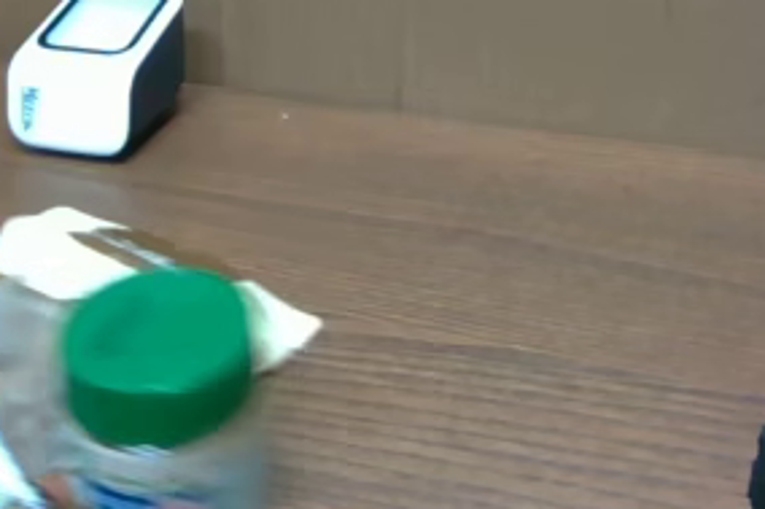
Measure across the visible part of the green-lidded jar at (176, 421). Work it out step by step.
Actual span ≈ 5.5 cm
Edges: (83, 432), (259, 412)
Span in pixels = √((259 − 83)² + (432 − 412)²) = 177 px
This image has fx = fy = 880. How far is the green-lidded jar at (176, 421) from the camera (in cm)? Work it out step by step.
Distance from the camera = focal length × actual span / span in pixels = 880 × 5.5 / 177 = 27.3 cm
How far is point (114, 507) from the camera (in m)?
0.276
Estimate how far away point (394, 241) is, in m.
0.491
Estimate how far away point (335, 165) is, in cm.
57.5
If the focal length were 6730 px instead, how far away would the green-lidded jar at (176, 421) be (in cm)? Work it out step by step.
Distance from the camera = focal length × actual span / span in pixels = 6730 × 5.5 / 177 = 209.1 cm
